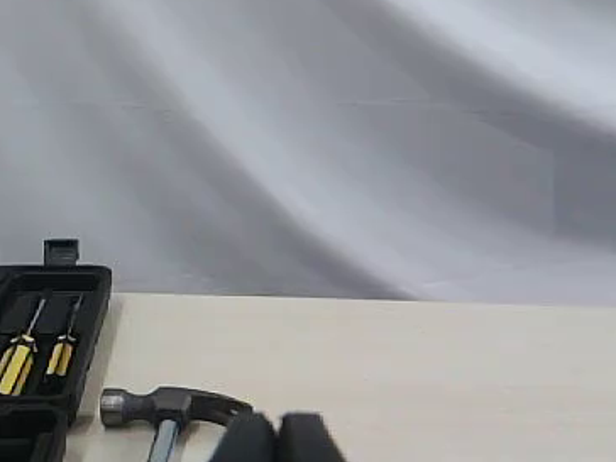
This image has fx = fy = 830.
What's the distance to pixel [533, 251] from the camera position? In millimetres, please.
Approx. 1118 mm.
is pixel [27, 178] further away than 2300 mm from cam
No.
Could you estimate how far pixel [376, 126] is from the camera? In millimetres, please.
Approx. 1053 mm.
What distance is pixel [261, 70] from the camera at? In millimetres, please.
Approx. 1022 mm.
how far pixel [368, 60] from pixel [533, 251]
In millimetres, please.
Approx. 337 mm.
Camera distance of pixel [471, 214]? In millimetres, please.
Approx. 1101 mm.
